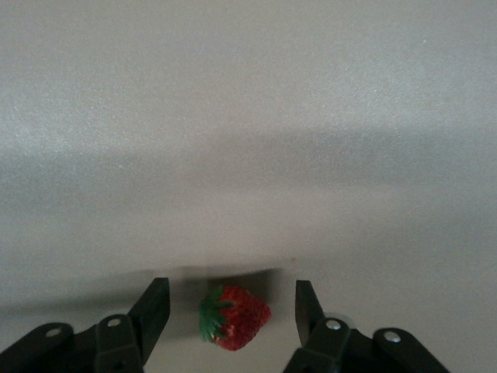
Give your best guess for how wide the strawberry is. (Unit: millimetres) 31 millimeters
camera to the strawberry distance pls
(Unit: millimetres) 146 millimeters
